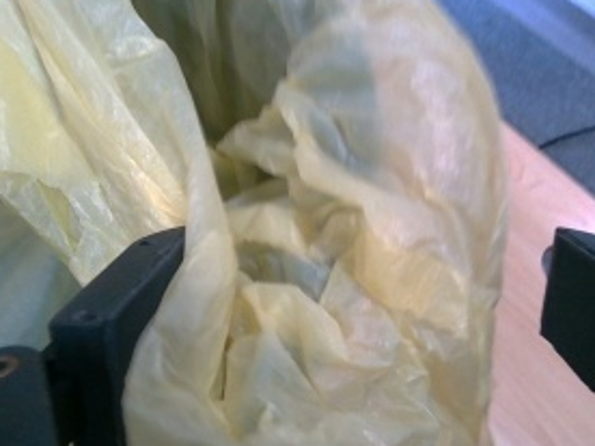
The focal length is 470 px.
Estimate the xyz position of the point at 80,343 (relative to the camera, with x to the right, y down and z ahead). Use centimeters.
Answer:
(-3.0, 1.7, 6.7)

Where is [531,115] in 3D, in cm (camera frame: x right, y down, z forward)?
(69.3, -31.9, 134.2)

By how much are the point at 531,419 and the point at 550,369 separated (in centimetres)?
4.5

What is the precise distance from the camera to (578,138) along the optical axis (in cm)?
130.6

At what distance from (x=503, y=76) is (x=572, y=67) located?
25.3 cm

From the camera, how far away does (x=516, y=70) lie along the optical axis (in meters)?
1.436

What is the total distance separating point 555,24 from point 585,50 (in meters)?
0.143

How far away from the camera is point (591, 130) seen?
1.322 m

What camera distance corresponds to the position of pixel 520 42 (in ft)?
4.932

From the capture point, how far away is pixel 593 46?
4.929ft

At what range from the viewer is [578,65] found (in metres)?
1.459

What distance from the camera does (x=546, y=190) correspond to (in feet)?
1.462

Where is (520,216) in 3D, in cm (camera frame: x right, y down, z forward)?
(21.1, -0.6, 43.0)

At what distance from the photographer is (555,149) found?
128.2 centimetres

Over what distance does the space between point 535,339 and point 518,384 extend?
0.140 feet

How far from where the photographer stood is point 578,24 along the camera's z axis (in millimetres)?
1512
